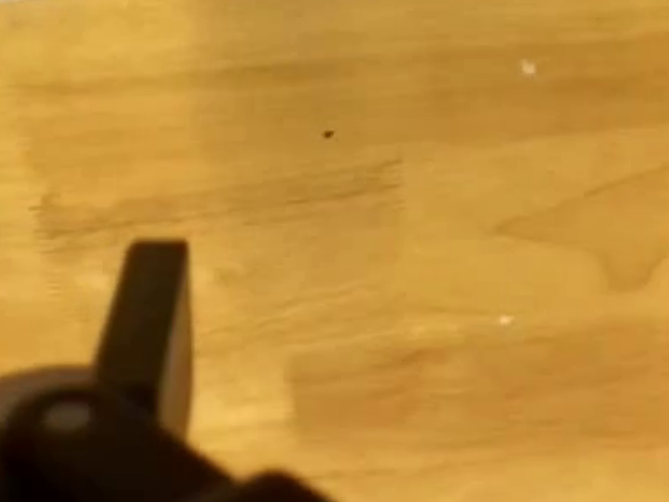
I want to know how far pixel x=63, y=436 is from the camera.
11.1 cm.

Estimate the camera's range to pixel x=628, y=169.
45.7 cm.

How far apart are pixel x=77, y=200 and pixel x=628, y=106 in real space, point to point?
19.8 cm.

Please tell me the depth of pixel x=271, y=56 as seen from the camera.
42.9 cm.

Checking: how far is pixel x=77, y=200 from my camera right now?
45.5 cm.

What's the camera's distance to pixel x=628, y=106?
44.5 cm.

